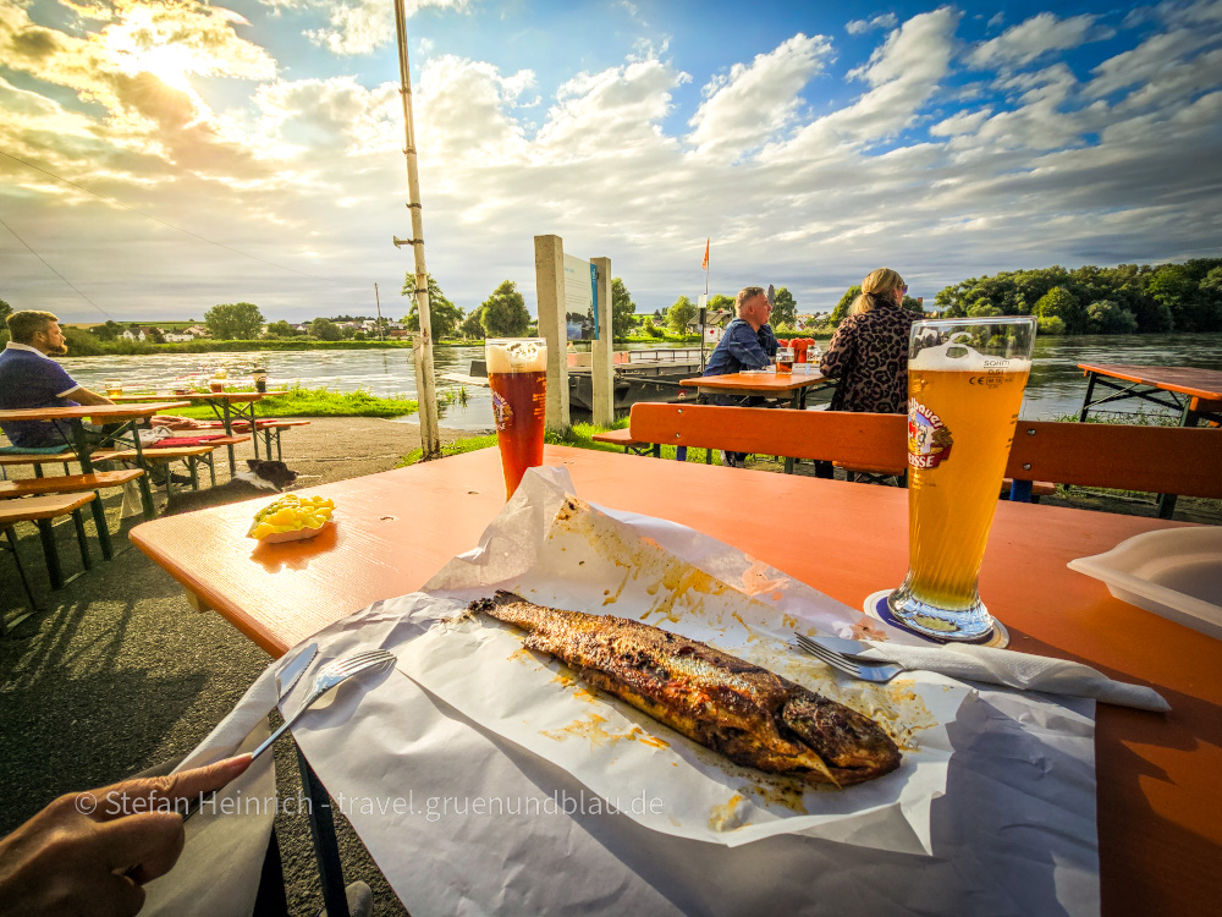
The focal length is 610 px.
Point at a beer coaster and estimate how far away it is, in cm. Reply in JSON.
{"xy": [887, 618], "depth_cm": 44.7}
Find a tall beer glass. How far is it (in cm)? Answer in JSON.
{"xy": [958, 464], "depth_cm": 43.6}
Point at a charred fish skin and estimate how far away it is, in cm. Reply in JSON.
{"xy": [708, 693], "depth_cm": 34.3}
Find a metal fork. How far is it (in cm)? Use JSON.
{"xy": [328, 684], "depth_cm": 36.6}
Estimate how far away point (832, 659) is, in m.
0.38
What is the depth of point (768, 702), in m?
0.33
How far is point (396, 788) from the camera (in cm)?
32.5
